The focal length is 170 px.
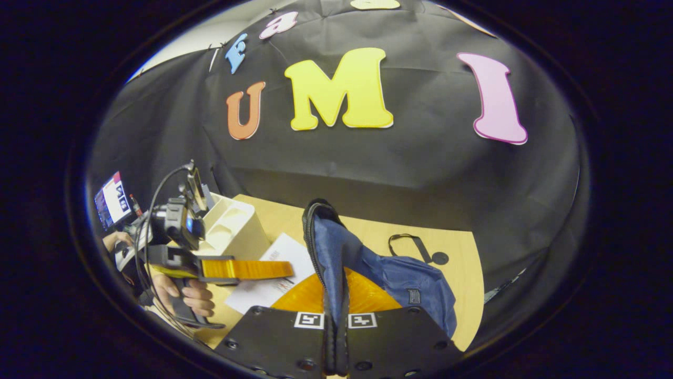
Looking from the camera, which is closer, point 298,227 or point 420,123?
point 420,123

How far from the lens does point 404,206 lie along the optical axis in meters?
0.536

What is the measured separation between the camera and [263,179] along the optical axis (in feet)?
2.501

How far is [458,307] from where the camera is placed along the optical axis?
10.38 inches

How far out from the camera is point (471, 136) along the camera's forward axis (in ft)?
1.057

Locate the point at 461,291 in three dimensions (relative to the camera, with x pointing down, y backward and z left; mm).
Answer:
(259, -302, -336)

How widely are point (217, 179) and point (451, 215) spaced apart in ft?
4.199

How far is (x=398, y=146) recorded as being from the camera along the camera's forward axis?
0.437m

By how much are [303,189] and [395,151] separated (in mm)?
389

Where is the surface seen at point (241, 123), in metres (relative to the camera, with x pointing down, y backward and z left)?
(-0.422, -0.622, 0.421)

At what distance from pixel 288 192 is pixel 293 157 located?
18.9 cm

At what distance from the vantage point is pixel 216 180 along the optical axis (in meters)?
0.952

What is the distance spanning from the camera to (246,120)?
0.604 metres

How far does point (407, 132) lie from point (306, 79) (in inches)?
15.21

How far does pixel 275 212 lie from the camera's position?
73.8 centimetres

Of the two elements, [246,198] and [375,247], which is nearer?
[375,247]

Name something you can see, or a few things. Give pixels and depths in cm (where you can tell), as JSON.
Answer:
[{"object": "cream bookshelf", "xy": [234, 226], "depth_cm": 37.3}, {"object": "small screen", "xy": [112, 200]}, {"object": "table", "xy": [457, 252], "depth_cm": 42.4}, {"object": "blue bag", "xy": [409, 279]}]

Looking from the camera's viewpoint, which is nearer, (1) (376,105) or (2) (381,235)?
(1) (376,105)
